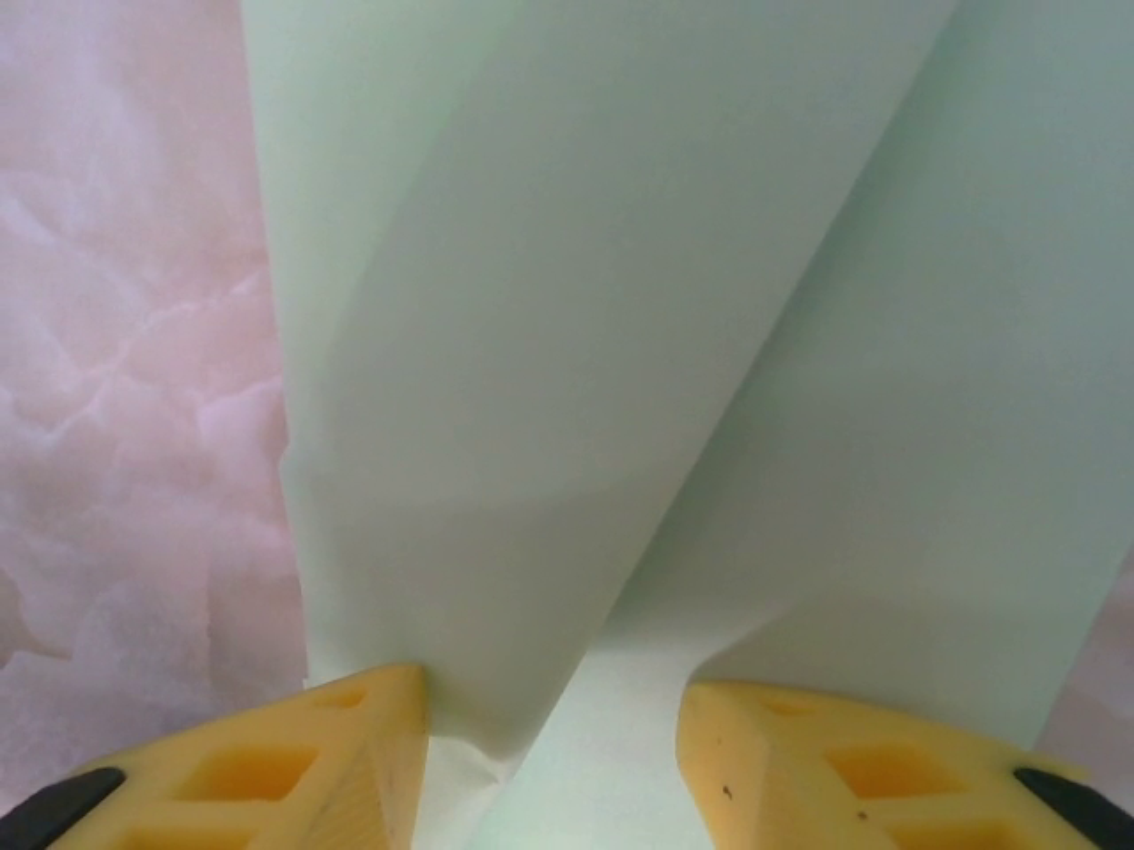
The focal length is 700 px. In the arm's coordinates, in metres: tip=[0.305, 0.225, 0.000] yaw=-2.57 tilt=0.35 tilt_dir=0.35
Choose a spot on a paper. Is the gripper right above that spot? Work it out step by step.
Paper: at (553, 211)
Going straight down, the gripper lands at: (572, 695)
Offset right in the image ≈ -0.002 m
Offset up in the image ≈ 0.062 m
Image right, in the arm's axes = (cos(yaw), sin(yaw)) = (cos(-2.57), sin(-2.57)) = (-0.841, -0.541)
Image up, in the arm's axes = (-sin(yaw), cos(yaw)) = (0.541, -0.841)
Move = offset right × image right + offset up × image up = -0.002 × (-0.841, -0.541) + 0.062 × (0.541, -0.841) = (0.035, -0.051) m
New position = tip + move = (0.305, 0.225) + (0.035, -0.051) = (0.340, 0.174) m
Length of the move = √(0.035² + (-0.051)²) = 0.062 m
Lined up (within 0.02 m)? 0.062 ≥ 0.02, so no
